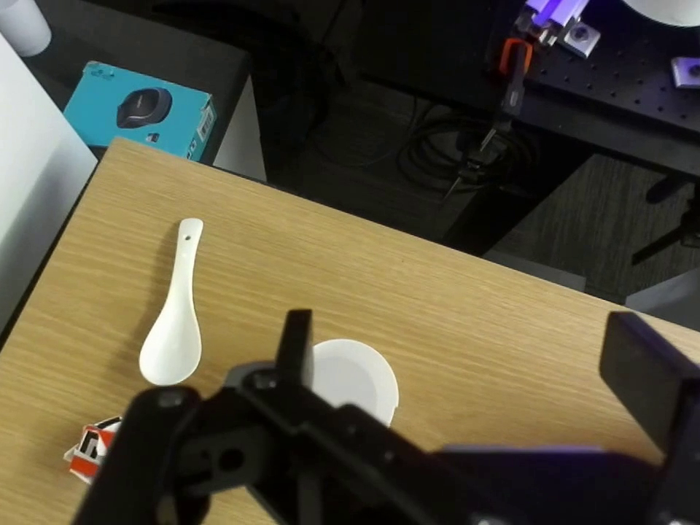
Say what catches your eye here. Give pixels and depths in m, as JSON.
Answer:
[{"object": "white spoon", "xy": [176, 336], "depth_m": 0.411}]

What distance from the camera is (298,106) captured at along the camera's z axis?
1259mm

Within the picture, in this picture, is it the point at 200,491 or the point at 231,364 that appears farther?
the point at 231,364

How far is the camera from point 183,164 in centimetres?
45.7

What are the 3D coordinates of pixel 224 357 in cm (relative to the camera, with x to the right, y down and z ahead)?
(-9.7, 7.4, 41.6)

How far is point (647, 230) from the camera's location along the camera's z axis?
138.2cm

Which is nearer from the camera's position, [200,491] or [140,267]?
[200,491]

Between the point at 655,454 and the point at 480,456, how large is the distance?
409mm

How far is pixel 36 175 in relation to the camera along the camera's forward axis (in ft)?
1.602

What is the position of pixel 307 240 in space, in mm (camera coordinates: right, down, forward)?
(-35, -18, 447)

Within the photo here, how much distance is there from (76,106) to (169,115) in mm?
107

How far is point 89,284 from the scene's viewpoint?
0.421 m

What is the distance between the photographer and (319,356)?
1.120 feet

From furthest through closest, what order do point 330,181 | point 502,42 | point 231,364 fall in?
point 330,181 → point 502,42 → point 231,364

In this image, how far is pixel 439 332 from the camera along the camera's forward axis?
0.435 m

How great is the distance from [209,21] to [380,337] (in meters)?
1.142

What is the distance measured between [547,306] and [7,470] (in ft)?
1.405

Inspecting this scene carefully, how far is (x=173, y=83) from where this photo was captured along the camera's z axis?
655mm
